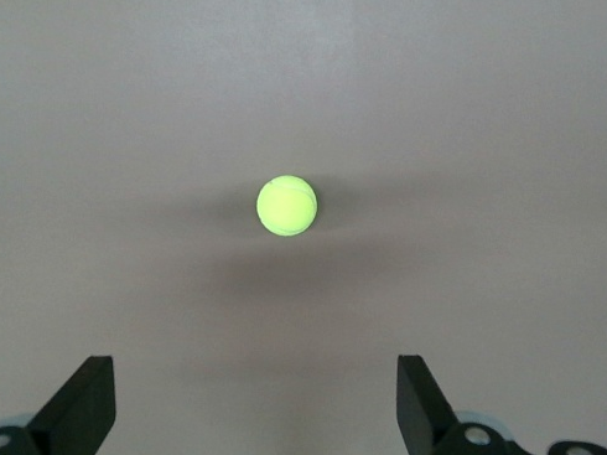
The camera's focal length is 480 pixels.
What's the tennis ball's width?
roughly 60 millimetres
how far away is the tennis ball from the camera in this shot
I'd estimate 480 millimetres.
